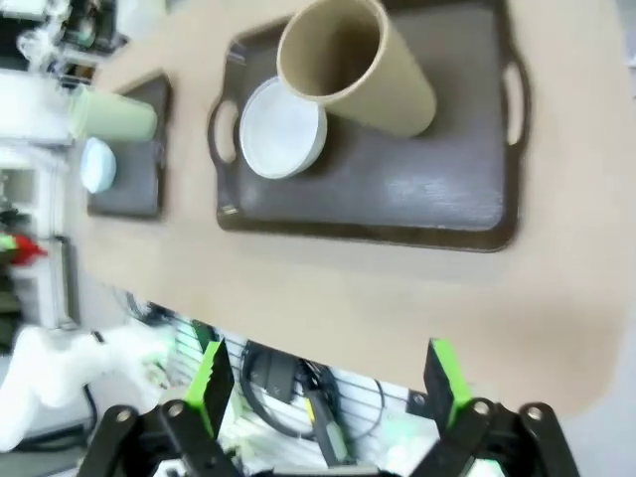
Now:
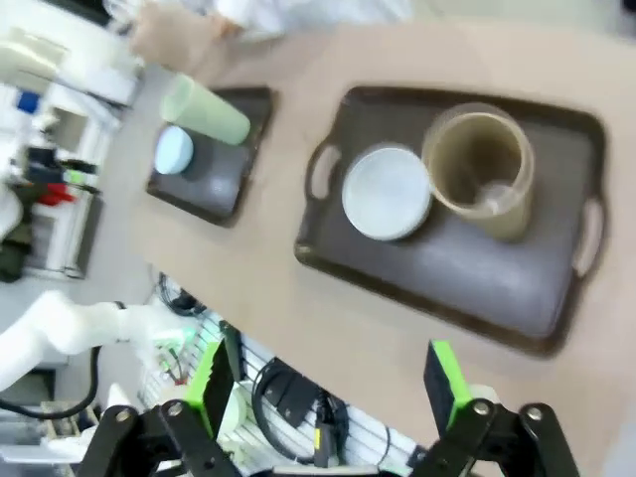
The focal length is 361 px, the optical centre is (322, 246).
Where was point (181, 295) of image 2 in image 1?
[151, 308]
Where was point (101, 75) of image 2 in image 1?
[37, 124]
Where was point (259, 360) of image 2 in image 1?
[237, 346]
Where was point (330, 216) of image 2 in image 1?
[243, 174]
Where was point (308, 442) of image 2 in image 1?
[304, 414]
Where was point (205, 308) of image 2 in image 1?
[173, 312]
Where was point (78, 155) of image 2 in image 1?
[35, 208]
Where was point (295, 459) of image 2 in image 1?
[299, 436]
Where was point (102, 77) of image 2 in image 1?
[38, 126]
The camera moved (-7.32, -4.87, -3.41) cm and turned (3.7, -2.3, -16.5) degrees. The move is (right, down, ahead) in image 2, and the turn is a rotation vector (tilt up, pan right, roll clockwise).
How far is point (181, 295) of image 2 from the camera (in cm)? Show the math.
In image 1: (151, 308)
Lens distortion: too large to triangulate
Estimated depth ≈ 90.9 cm
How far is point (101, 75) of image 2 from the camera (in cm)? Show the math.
In image 1: (37, 124)
Lens distortion: too large to triangulate
Estimated depth ≈ 300.5 cm
